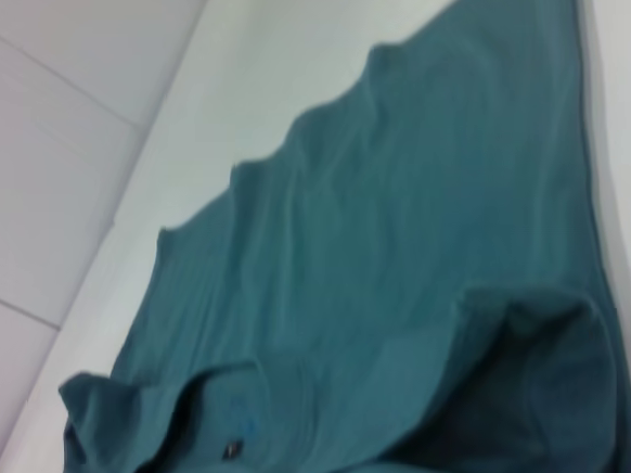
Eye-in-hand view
> Give me the direct distance from the spot at pixel (278,101) to the spot at pixel (255,312). Report lengths in millimeters. A rough figure will do.
302 millimetres
> Give me the direct distance from the spot at pixel (622,180) to the spot at pixel (190,164). Report lengths in millimeters. A rough figure will do.
651 millimetres
> Give me the direct distance from the spot at pixel (115,200) to the spot at pixel (68,225). Report lengths in millimeters. A rough figure will do.
93 millimetres
